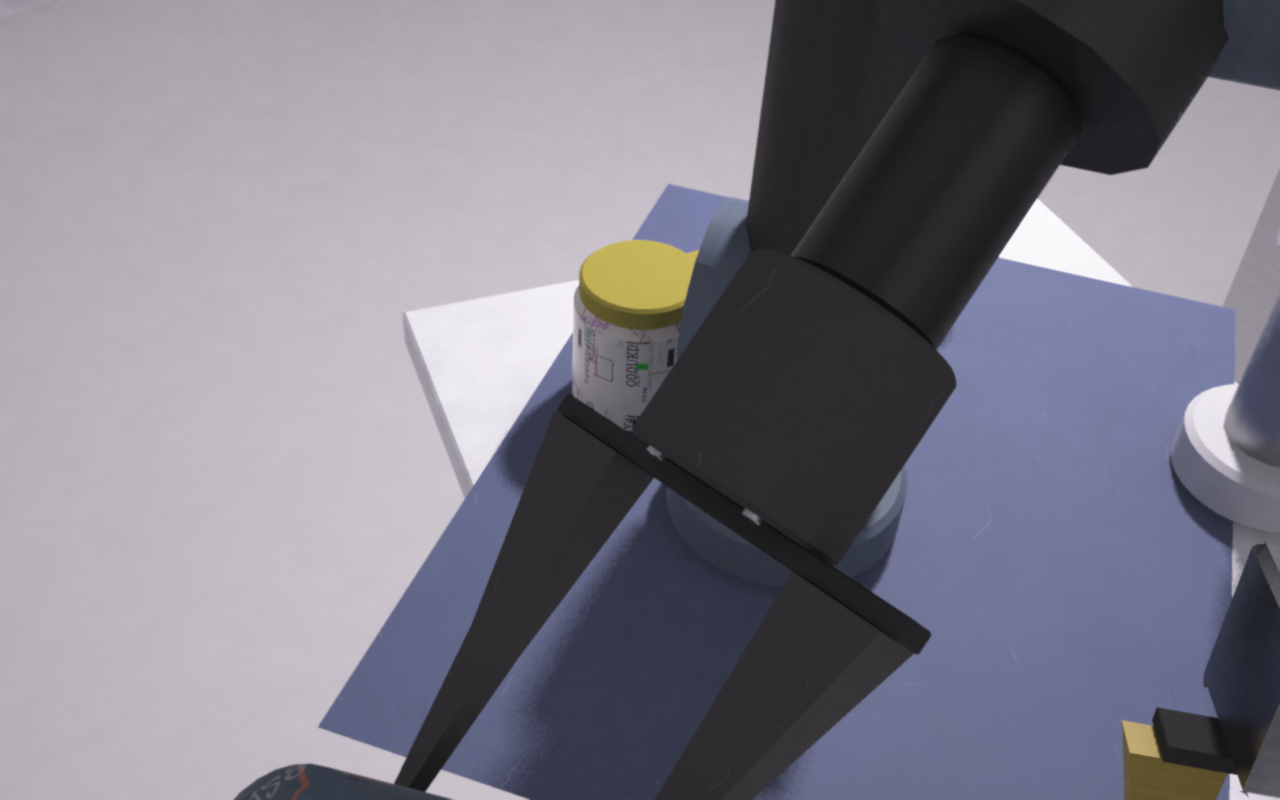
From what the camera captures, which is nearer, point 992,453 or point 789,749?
point 789,749

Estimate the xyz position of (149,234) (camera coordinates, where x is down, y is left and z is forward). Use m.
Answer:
(-0.306, 0.907, 2.441)

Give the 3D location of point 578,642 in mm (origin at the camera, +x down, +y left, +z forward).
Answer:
(126, 32, 689)

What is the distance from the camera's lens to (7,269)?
234.2 centimetres

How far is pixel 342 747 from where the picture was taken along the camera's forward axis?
5.347ft

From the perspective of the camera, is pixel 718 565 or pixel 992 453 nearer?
pixel 718 565

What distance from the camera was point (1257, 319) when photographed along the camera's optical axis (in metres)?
1.205

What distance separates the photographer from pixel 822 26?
555mm

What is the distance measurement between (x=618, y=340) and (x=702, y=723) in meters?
0.478

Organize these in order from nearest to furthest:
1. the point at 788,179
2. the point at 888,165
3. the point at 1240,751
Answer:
1. the point at 888,165
2. the point at 1240,751
3. the point at 788,179

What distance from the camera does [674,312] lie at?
2.483ft

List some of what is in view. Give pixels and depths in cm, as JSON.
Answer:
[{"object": "jar", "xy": [627, 325], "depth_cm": 75.7}]

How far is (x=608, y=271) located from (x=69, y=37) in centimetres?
269.0

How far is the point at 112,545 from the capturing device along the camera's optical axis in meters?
1.863

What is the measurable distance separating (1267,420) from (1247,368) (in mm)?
34

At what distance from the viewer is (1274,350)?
28.75 inches

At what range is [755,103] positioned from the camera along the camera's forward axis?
291.6 centimetres

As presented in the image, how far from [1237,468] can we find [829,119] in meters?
0.358
